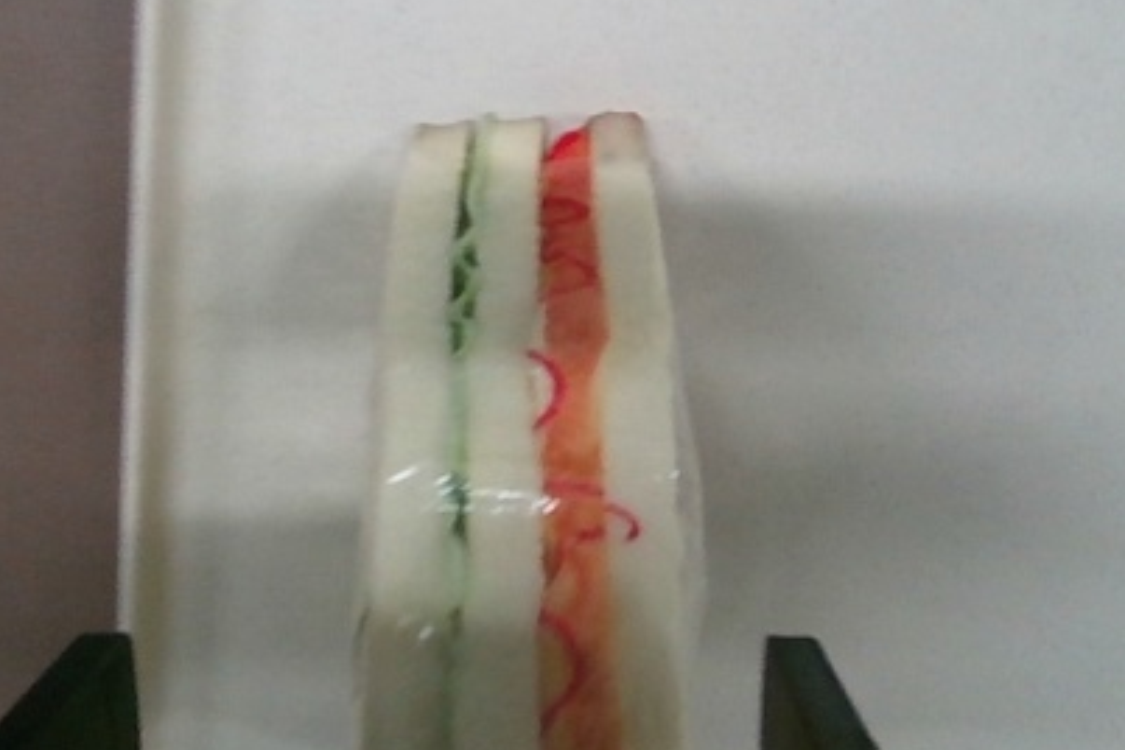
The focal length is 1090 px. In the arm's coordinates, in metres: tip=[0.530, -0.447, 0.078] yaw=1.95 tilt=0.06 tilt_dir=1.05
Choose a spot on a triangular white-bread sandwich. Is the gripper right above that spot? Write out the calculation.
Triangular white-bread sandwich: pixel (535, 513)
Spot straight below the gripper: (458, 653)
Error right in the picture ≈ 0.011 m
Error up in the picture ≈ 0.026 m
Picture right, in the arm's axes = (cos(yaw), sin(yaw)) = (cos(1.95), sin(1.95)) = (-0.370, 0.929)
Picture up, in the arm's axes = (-sin(yaw), cos(yaw)) = (-0.929, -0.370)
Move = error right × picture right + error up × picture up = 0.011 × (-0.370, 0.929) + 0.026 × (-0.929, -0.370) = (-0.028, 0.001) m
New position = tip + move = (0.530, -0.447) + (-0.028, 0.001) = (0.502, -0.446) m
Distance to move = √((-0.028)² + 0.001²) = 0.028 m
Lined up (within 0.02 m)? 0.028 ≥ 0.02, so no
